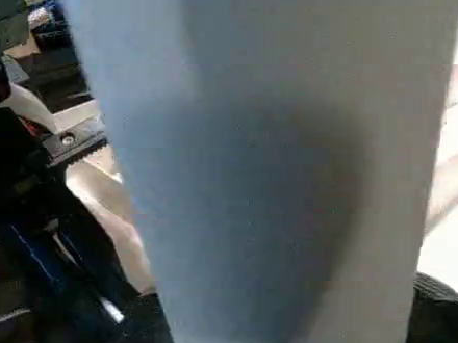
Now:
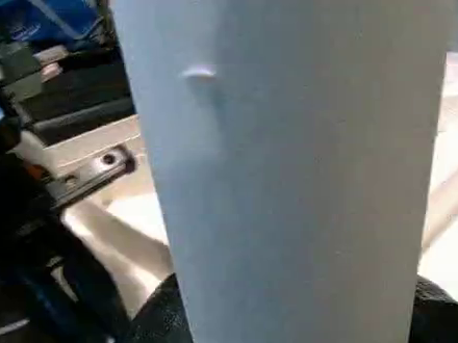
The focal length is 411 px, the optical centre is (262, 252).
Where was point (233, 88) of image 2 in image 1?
out of view
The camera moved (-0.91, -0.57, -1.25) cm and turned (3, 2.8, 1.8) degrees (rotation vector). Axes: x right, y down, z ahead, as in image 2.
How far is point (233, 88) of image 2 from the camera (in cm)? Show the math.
Same point in image 1: out of view, so can't triangulate
Depth by eye ≈ 4.3 cm
